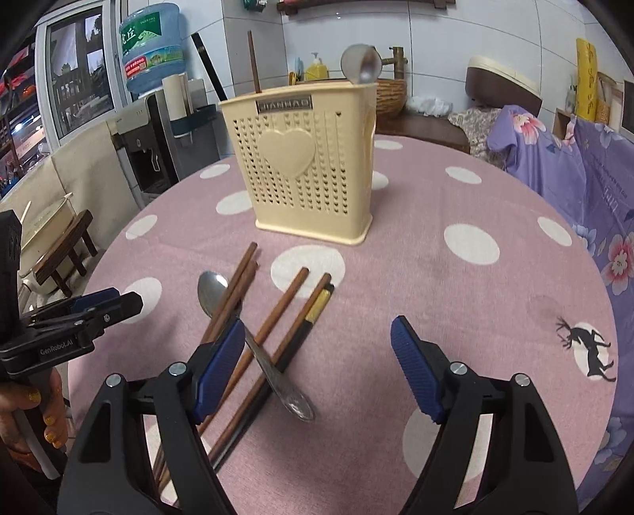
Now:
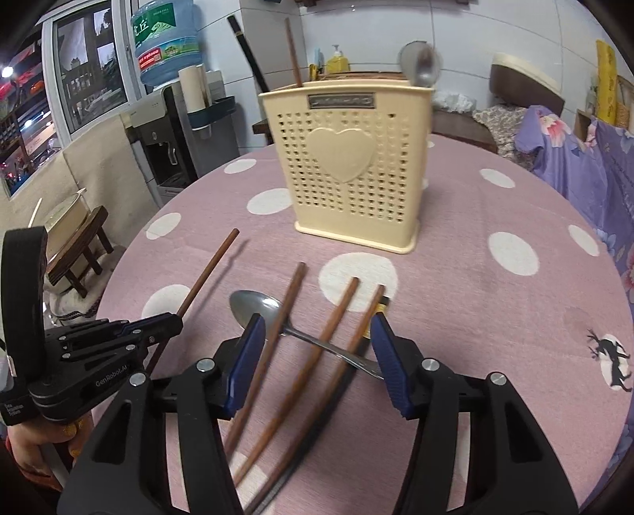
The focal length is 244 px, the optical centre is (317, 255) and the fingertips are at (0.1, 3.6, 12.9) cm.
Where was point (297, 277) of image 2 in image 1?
[248, 266]
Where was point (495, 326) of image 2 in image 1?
[445, 312]
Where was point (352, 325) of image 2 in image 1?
[297, 309]
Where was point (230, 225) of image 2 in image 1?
[200, 224]
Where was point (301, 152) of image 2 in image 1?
[254, 153]
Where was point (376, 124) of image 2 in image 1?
[315, 123]
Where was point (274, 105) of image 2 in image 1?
[230, 111]
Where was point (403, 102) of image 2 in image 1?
[338, 101]
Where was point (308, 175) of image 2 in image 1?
[262, 174]
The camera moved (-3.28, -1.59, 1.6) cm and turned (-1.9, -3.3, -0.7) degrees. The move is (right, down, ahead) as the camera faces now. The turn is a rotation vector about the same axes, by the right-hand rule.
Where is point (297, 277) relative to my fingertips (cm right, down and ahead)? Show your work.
In image 1: (248, 266)
Lens distortion: too large to triangulate
Depth ≈ 21.5 cm
Right of the camera = (x - centre x) × depth / focal length = (297 - 317) × 21.5 / 244 = -1.8 cm
Down from the camera = (y - centre y) × depth / focal length = (277 - 255) × 21.5 / 244 = 1.9 cm
Offset = (right, down, depth) - fingertips = (-1.8, 1.9, 21.5) - (0.1, 3.6, 12.9) = (-1.9, -1.7, 8.6) cm
Between the fingers? no
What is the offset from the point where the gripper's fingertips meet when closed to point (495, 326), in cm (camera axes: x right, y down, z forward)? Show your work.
In image 1: (445, 312)
Lens distortion: too large to triangulate
Depth ≈ 15.5 cm
Right of the camera ≈ 14.6 cm
Down from the camera ≈ 5.8 cm
Offset = (right, down, depth) - fingertips = (14.6, 5.8, 15.5) - (0.1, 3.6, 12.9) = (14.5, 2.2, 2.6) cm
Between the fingers? no
